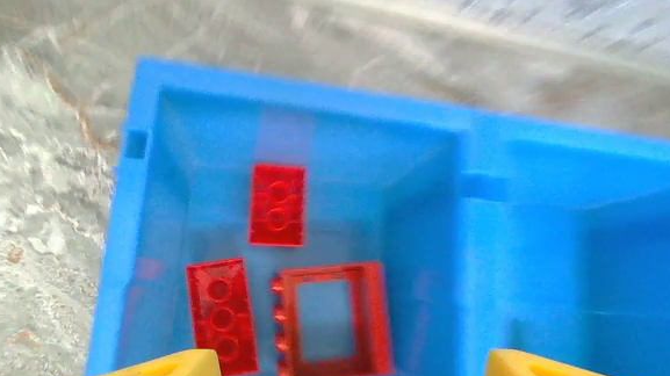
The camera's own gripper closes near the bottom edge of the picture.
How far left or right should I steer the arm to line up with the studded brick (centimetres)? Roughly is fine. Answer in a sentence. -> The left/right gap between the gripper fingers and the studded brick measures 4 cm to the left.
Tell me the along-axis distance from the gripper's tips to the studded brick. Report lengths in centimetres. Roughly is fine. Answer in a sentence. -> The remaining forward travel before the fingers are even with the studded brick is 17 cm.
